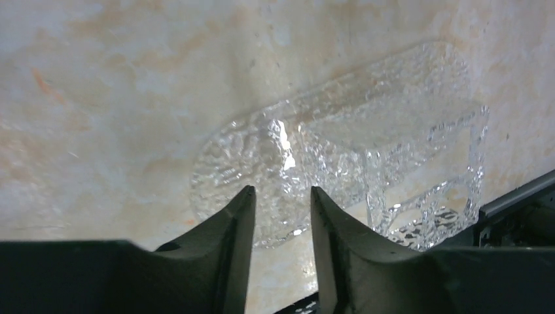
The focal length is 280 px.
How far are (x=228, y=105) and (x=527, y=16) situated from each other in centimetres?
33.8

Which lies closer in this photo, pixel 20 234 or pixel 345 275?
pixel 345 275

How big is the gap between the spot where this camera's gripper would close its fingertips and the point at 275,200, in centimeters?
9.2

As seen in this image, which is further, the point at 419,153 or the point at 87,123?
the point at 419,153

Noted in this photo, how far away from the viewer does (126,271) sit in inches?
1.31

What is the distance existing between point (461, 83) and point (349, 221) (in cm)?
26.9

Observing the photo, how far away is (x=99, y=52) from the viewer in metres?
0.166

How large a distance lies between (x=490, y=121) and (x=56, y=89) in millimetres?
408

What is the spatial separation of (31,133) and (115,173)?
5.0 centimetres

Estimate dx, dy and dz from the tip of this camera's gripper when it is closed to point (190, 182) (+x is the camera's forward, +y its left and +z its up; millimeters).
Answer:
(59, 67, 1)

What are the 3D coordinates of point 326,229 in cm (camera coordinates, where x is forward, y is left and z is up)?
(9.4, -1.5, -2.4)

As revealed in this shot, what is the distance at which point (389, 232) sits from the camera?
31.1 centimetres

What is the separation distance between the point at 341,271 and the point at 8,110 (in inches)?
7.78

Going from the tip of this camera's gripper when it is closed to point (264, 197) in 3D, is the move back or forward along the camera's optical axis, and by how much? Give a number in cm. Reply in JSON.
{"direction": "forward", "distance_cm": 8.6}

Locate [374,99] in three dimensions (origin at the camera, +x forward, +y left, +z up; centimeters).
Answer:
(25.1, -8.2, 5.2)

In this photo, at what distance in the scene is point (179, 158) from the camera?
201 mm

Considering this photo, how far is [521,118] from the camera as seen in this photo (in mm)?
347

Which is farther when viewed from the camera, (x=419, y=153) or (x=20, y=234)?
(x=419, y=153)

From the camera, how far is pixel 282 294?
27.3 cm

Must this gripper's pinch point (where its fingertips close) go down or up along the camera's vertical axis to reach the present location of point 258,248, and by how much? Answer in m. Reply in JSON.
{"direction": "down", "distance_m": 0.060}

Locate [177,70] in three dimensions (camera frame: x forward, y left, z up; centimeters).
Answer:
(18.5, 6.9, 5.7)

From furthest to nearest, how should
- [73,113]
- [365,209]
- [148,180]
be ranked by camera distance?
[365,209], [148,180], [73,113]

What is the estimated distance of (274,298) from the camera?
270mm

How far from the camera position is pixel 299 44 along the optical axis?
0.697ft

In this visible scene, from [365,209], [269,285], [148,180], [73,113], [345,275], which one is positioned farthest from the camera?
[365,209]

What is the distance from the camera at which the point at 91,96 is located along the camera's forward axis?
171 millimetres
